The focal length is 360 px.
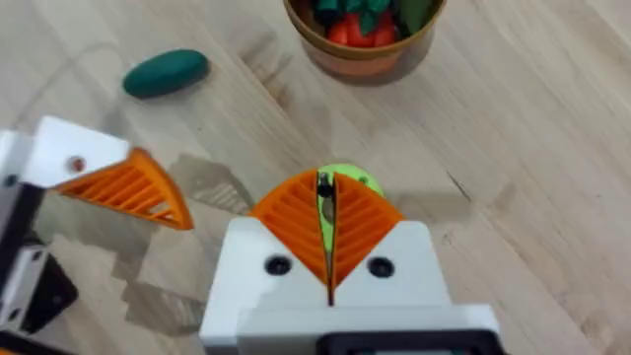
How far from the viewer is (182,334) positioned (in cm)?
36.8

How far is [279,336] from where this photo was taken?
3.81 inches

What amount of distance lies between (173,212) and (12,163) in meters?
0.087

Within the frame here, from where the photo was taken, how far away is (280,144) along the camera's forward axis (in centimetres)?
37.7

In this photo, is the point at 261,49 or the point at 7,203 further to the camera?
the point at 261,49

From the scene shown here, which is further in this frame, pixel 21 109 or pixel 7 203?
pixel 21 109

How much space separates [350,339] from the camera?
93mm

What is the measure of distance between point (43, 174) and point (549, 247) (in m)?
0.426

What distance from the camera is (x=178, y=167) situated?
0.379m

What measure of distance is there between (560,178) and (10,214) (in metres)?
0.454

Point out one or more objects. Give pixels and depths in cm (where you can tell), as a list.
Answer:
- dark green oblong vegetable (166, 72): 35.8 cm
- small dark screw (323, 185)

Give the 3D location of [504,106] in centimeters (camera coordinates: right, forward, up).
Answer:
(19.1, 37.4, 6.9)

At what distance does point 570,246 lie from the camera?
0.363 metres

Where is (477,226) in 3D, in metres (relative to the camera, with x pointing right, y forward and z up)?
(0.160, 0.367, -0.055)

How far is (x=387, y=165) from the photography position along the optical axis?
37.3 centimetres

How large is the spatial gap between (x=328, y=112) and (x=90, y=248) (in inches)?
11.32

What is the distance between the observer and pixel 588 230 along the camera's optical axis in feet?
1.193
